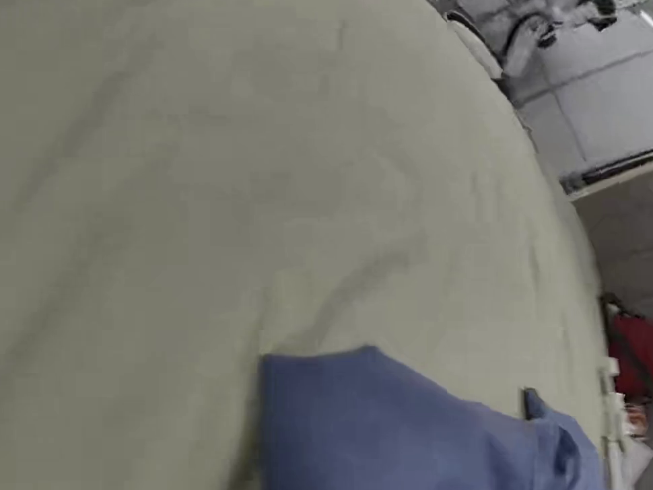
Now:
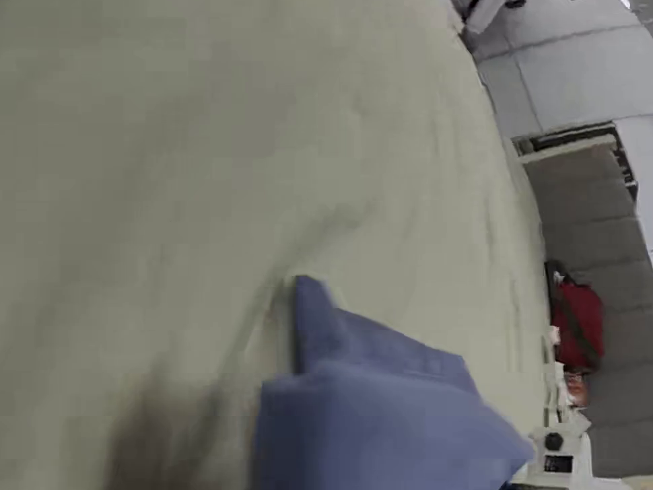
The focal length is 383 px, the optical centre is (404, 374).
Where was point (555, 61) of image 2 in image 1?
[593, 94]
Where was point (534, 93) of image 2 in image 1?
[577, 130]
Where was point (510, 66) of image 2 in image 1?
[552, 105]
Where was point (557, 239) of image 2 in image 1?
[612, 273]
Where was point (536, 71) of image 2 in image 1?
[576, 107]
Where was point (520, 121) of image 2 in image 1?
[567, 159]
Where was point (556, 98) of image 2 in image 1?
[599, 131]
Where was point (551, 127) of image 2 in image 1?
[597, 161]
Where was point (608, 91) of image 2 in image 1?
[648, 118]
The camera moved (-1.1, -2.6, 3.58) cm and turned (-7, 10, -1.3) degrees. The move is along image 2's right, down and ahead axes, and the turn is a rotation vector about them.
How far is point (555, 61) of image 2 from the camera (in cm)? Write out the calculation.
Same point in image 1: (593, 94)
Lens distortion: too large to triangulate
Depth by eye ≈ 223.1 cm
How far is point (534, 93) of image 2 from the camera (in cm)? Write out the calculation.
Same point in image 1: (577, 130)
Lens distortion: too large to triangulate
Depth by eye ≈ 233.0 cm
